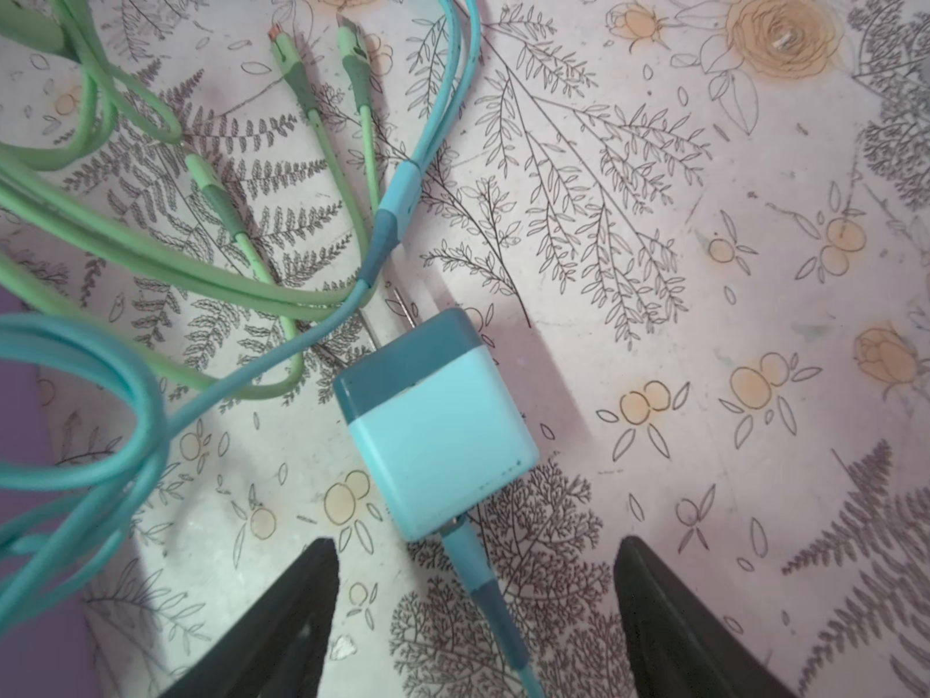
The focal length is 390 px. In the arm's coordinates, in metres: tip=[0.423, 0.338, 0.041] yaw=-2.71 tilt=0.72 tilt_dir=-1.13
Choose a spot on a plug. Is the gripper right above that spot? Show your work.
Plug: at (437, 423)
Spot straight below the gripper: (471, 556)
Error right in the picture: about -0.008 m
Error up in the picture: about 0.031 m
Picture right, in the arm's axes = (cos(yaw), sin(yaw)) = (cos(-2.71), sin(-2.71)) = (-0.908, -0.418)
Picture up, in the arm's axes = (-sin(yaw), cos(yaw)) = (0.418, -0.908)
Move = error right * picture right + error up * picture up = -0.008 * (-0.908, -0.418) + 0.031 * (0.418, -0.908) = (0.020, -0.025) m
New position = tip + move = (0.423, 0.338) + (0.020, -0.025) = (0.443, 0.313) m
Distance to move = sqrt(0.020^2 + (-0.025)^2) = 0.032 m
Lined up (within 0.02 m)? 0.032 >= 0.02, so no
